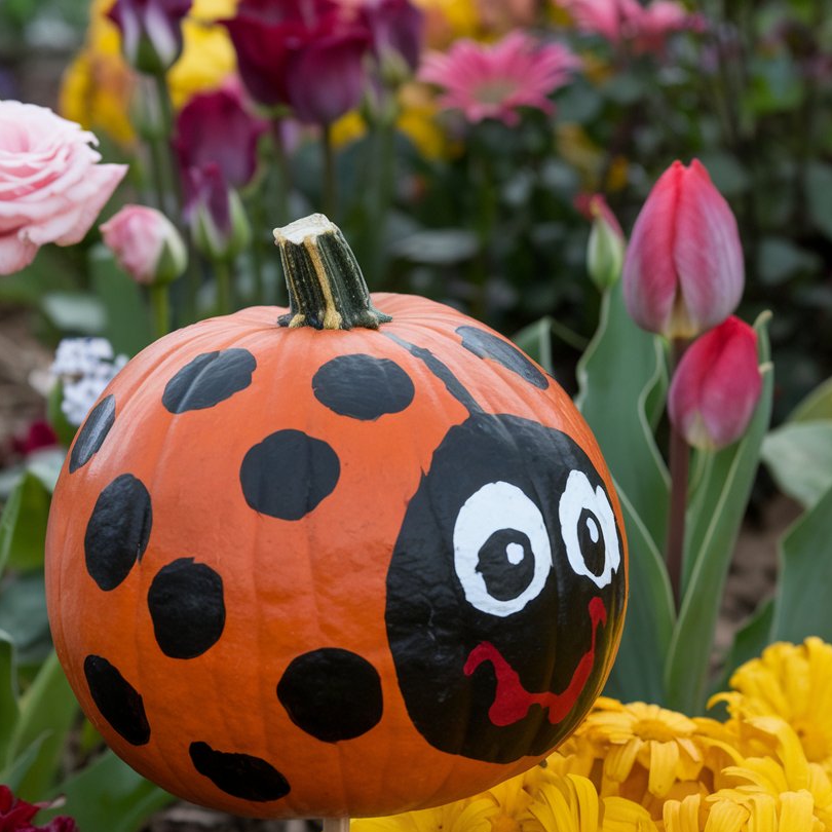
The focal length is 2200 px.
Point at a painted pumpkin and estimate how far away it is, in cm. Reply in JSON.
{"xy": [333, 554], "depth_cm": 67.8}
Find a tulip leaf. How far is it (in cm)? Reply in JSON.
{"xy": [714, 556], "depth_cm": 91.1}
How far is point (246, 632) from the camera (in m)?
0.685
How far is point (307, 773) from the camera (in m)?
0.699
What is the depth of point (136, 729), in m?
0.715
